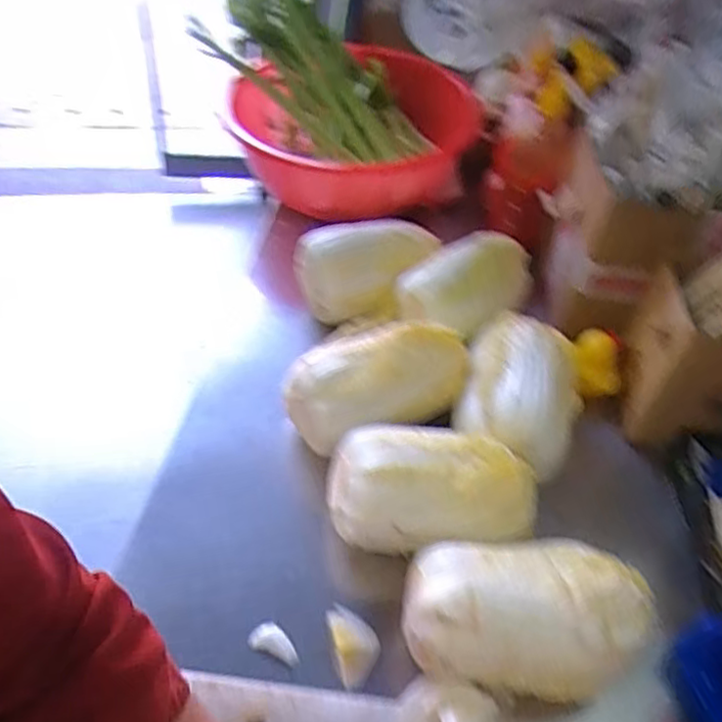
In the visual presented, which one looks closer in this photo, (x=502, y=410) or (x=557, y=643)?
(x=557, y=643)

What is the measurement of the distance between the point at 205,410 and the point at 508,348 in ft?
1.009

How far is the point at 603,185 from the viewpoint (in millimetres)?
672

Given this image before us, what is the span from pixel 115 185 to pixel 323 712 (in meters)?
1.978

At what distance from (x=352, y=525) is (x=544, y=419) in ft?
0.635

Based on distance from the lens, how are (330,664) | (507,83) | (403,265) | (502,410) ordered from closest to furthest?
(330,664) → (502,410) → (403,265) → (507,83)

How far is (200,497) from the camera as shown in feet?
1.986

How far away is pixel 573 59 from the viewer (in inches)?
35.69

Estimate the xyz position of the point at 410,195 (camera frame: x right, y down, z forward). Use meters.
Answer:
(0.064, -0.216, 0.862)

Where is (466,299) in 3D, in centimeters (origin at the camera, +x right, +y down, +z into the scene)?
(11.2, -6.5, 70.2)

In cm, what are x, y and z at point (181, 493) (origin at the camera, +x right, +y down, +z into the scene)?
(-16.4, 12.1, 60.5)

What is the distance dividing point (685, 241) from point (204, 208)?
1.727 metres

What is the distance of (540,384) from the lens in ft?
1.953

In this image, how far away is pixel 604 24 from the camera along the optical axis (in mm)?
887

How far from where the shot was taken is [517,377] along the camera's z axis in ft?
1.967

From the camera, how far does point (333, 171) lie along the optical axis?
0.815 m

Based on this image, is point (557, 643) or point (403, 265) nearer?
point (557, 643)

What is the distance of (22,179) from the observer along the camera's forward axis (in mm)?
2296

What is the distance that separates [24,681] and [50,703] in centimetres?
1.7

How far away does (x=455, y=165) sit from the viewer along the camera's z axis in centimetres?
90.3

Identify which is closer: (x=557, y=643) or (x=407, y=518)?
(x=557, y=643)

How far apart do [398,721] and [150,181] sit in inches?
76.48

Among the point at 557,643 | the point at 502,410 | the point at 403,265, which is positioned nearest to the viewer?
the point at 557,643
